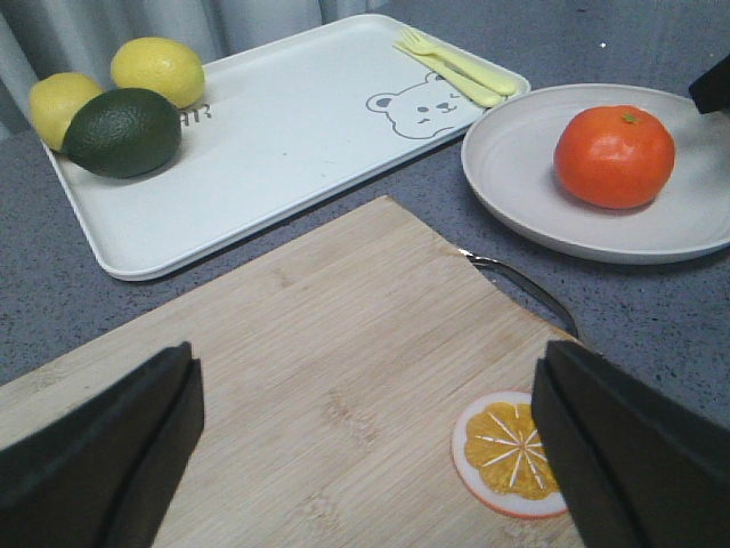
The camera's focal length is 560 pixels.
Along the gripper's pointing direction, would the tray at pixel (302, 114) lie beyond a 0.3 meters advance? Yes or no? yes
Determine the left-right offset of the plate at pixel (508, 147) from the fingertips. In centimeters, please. 11.6 centimeters to the right
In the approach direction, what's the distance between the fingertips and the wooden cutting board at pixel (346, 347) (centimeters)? 16.1 centimeters
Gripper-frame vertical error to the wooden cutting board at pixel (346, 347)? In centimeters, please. 7.9 centimeters down
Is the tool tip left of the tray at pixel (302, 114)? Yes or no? no
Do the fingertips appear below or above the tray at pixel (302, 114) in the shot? below
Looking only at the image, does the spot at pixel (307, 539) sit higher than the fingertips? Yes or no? no
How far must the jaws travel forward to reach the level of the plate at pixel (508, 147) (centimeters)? 34.0 centimeters
